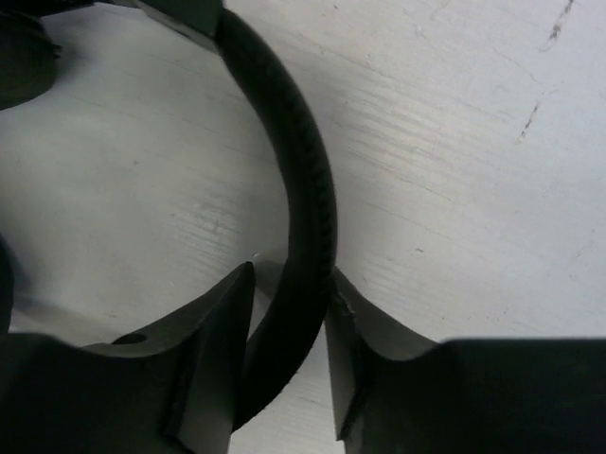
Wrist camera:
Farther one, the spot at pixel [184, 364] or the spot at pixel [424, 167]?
The spot at pixel [424, 167].

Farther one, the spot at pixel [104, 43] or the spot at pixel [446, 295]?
The spot at pixel [446, 295].

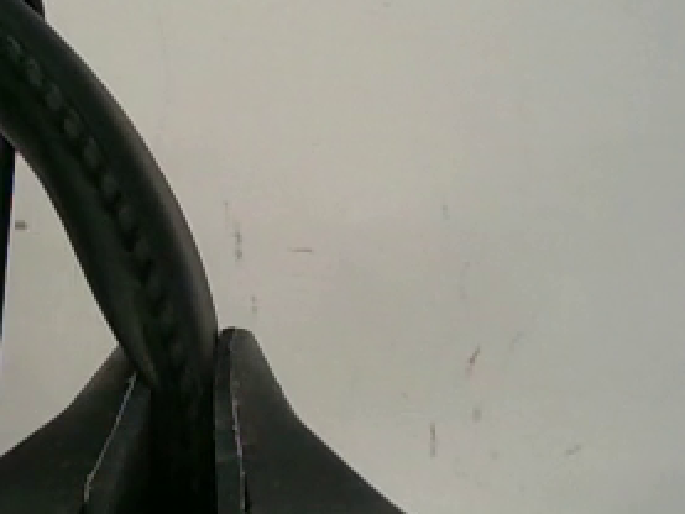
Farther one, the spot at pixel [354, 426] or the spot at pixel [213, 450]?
The spot at pixel [354, 426].

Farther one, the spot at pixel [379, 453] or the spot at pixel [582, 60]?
The spot at pixel [582, 60].

